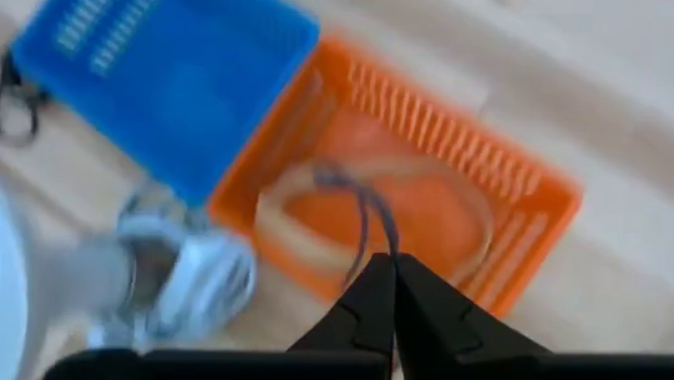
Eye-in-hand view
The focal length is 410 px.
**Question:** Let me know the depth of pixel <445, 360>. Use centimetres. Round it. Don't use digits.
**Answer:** Six centimetres.

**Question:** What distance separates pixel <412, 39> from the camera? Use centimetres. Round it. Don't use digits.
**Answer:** Twenty-six centimetres.

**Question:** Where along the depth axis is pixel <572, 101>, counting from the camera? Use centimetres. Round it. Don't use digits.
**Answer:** Twenty-four centimetres.

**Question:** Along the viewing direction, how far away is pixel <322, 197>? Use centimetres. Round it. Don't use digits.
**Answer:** Twenty-six centimetres.

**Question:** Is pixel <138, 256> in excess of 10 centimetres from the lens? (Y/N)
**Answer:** Y.

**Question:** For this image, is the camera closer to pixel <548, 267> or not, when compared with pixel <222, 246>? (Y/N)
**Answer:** N.

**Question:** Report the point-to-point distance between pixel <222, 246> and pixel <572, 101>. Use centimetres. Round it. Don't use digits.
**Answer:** Twenty-two centimetres.

